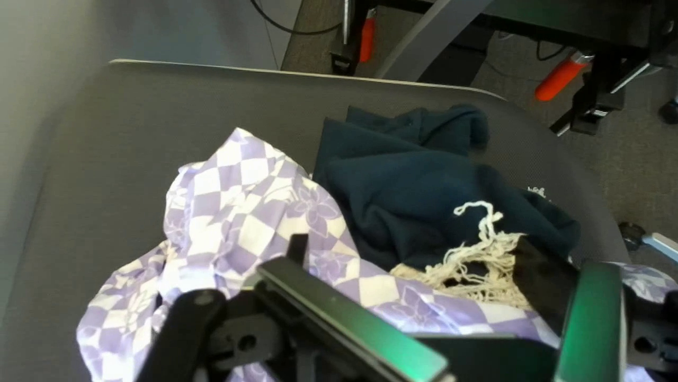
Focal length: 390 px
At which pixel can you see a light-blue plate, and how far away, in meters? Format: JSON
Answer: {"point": null, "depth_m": null}
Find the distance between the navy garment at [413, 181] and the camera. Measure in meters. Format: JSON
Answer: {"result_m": 0.205}
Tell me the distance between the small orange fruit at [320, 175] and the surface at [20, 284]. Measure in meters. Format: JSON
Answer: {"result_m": null}
